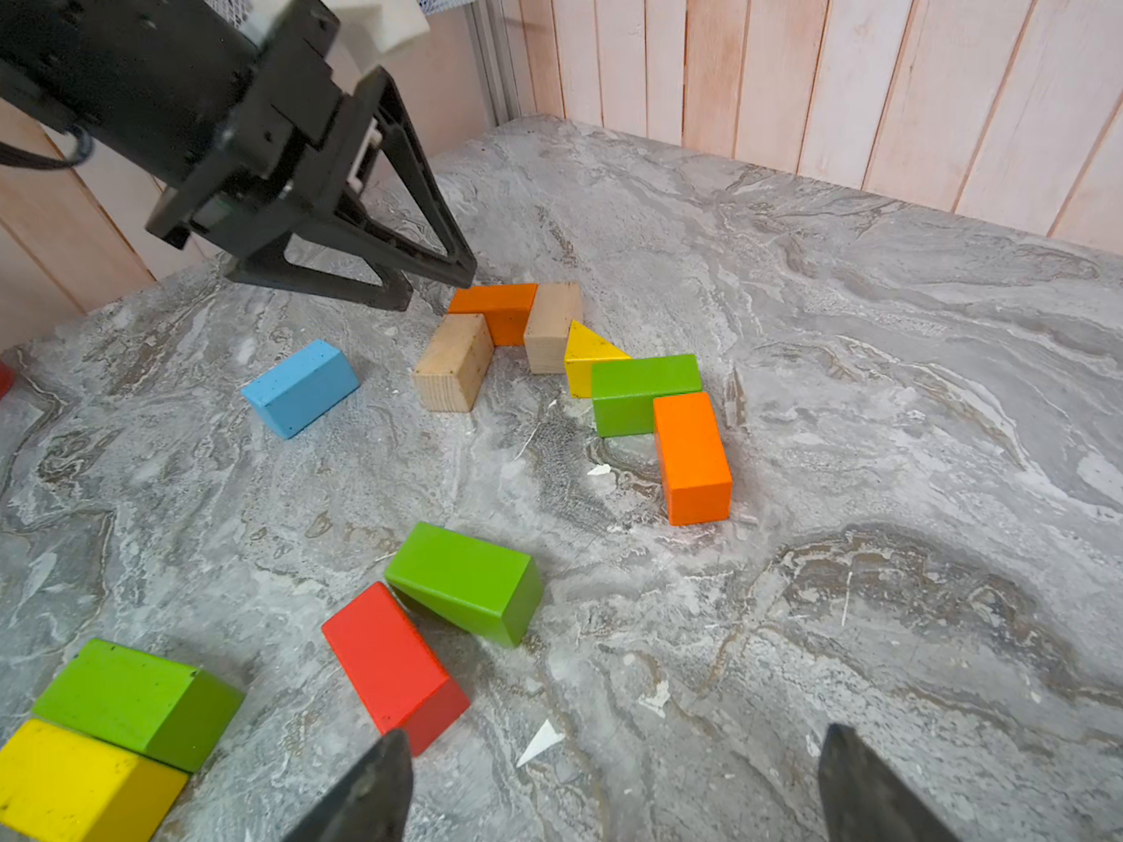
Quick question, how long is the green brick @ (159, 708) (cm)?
~6.7 centimeters.
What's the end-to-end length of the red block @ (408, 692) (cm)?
~6.3 centimeters.
